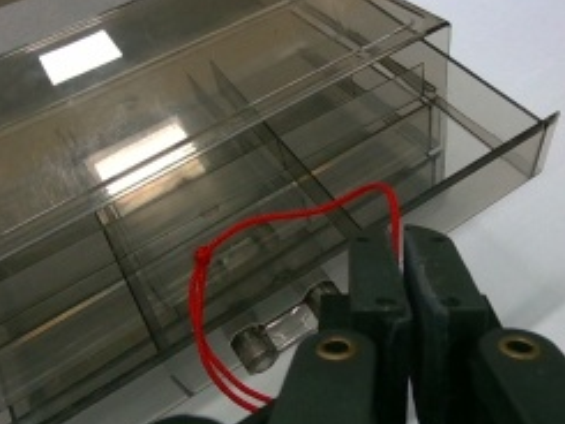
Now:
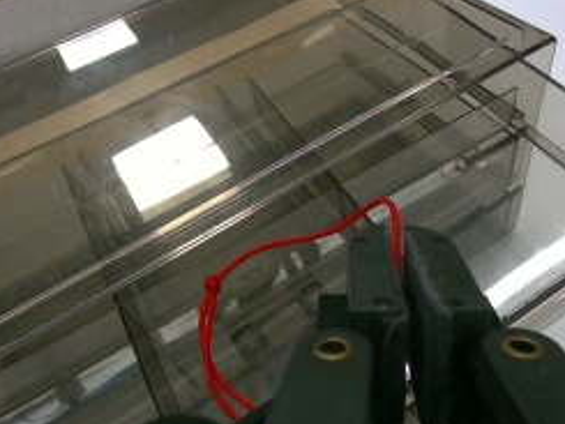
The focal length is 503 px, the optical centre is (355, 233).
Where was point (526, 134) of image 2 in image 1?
[438, 104]
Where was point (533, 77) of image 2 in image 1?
[435, 54]
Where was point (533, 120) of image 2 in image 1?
[444, 93]
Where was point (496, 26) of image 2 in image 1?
[404, 14]
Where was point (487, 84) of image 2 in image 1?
[398, 58]
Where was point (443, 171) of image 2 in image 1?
[368, 132]
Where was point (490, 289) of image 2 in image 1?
hidden
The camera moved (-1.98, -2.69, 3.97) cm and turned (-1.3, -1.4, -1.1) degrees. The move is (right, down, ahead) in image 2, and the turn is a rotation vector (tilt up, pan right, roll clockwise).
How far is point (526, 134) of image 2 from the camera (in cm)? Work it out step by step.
Same point in image 1: (438, 104)
Lens distortion: small
Without the rotation = (438, 104) rotated by (1.3, 1.4, 1.1) degrees = (454, 93)
Disparity in x = 454 − 526 = -72 px
Pixels from centre = 454 − 355 = 99 px
Depth = (focal length × move right − pixels from centre × move ahead) / disparity = (503 × (-1.98) − 99 × 3.97) / (-72) = (-995.94 − 393.03) / (-72) = -1388.97 / (-72) = 19.3 cm
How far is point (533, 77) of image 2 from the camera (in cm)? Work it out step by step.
Same point in image 1: (435, 54)
Lens distortion: small
Without the rotation = (435, 54) rotated by (1.3, 1.4, 1.1) degrees = (452, 42)
Disparity in x = 452 − 533 = -81 px
Pixels from centre = 452 − 355 = 97 px
Depth = (focal length × move right − pixels from centre × move ahead) / disparity = (503 × (-1.98) − 97 × 3.97) / (-81) = (-995.94 − 385.09) / (-81) = -1381.03 / (-81) = 17.0 cm
